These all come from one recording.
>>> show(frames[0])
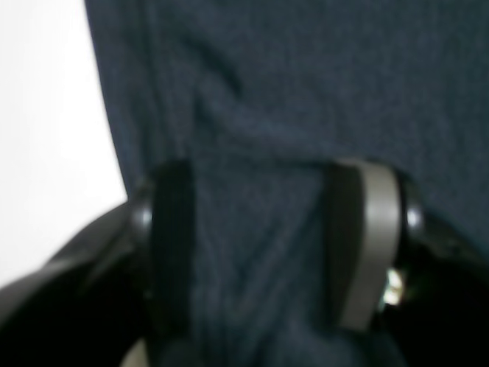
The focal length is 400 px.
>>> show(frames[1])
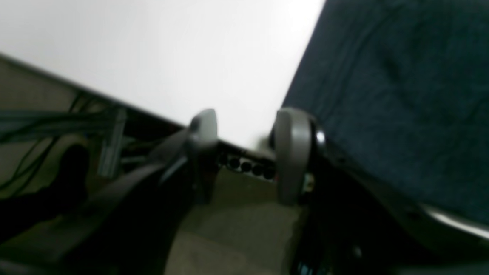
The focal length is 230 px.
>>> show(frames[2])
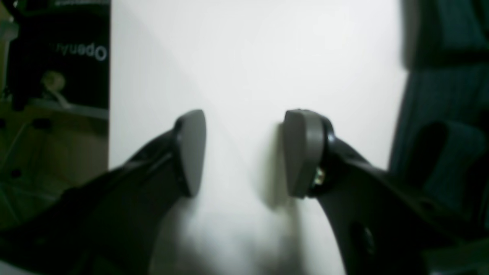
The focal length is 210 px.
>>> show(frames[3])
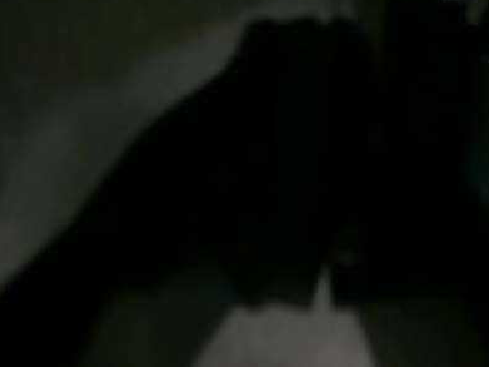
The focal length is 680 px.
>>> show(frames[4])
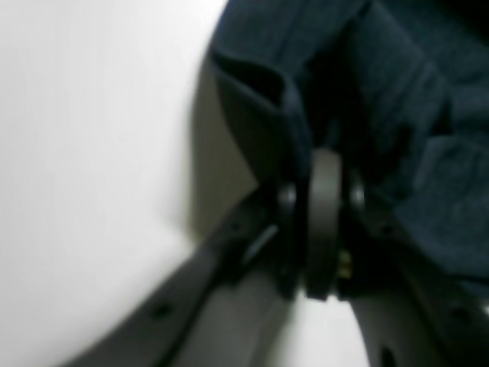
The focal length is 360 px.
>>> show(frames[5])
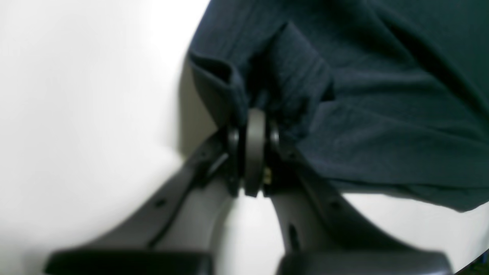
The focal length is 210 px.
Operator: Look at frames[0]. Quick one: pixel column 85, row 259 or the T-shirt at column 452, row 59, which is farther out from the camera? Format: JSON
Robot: {"estimate": "T-shirt at column 452, row 59"}
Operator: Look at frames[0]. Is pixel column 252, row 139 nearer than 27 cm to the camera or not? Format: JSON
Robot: {"estimate": true}
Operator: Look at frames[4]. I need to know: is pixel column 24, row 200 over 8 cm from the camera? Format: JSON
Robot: {"estimate": true}
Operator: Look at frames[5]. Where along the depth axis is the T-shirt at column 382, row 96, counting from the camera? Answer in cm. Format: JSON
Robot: {"estimate_cm": 17.9}
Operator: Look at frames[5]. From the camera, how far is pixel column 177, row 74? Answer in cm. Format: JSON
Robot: {"estimate_cm": 12.1}
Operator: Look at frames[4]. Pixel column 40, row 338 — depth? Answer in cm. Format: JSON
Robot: {"estimate_cm": 12.7}
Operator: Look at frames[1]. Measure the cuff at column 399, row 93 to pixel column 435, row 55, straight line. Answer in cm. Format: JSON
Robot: {"estimate_cm": 3.0}
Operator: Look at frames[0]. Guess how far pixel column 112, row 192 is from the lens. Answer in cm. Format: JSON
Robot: {"estimate_cm": 12.8}
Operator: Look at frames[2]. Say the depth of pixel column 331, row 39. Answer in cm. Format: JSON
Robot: {"estimate_cm": 11.1}
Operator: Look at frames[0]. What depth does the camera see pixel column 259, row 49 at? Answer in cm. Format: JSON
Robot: {"estimate_cm": 11.3}
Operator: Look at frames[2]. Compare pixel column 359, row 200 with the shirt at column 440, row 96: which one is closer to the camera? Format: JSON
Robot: {"estimate": "pixel column 359, row 200"}
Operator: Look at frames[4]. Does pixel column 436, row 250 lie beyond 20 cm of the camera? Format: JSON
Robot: {"estimate": false}
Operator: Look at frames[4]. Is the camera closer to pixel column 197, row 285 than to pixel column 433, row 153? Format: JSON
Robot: {"estimate": true}
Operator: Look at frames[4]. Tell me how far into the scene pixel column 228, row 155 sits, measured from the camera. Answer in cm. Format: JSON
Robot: {"estimate_cm": 13.5}
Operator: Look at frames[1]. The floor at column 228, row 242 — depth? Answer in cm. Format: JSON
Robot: {"estimate_cm": 91.9}
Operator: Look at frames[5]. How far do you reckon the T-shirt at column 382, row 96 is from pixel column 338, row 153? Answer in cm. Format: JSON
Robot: {"estimate_cm": 6.8}
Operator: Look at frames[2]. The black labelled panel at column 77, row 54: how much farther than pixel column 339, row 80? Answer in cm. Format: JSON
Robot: {"estimate_cm": 51.2}
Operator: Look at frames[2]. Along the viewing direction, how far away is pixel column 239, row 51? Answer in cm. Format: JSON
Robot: {"estimate_cm": 12.1}
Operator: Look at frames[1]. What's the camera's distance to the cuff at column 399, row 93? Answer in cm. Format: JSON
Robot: {"estimate_cm": 13.8}
